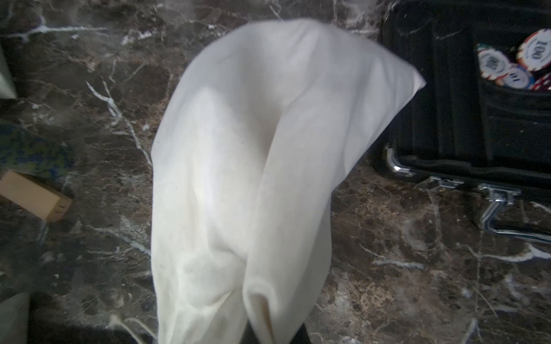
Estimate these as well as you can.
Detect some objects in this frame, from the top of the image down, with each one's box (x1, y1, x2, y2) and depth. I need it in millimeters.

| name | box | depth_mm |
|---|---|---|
| poker chip | [478, 48, 511, 80] | 227 |
| white cord | [109, 312, 147, 344] | 183 |

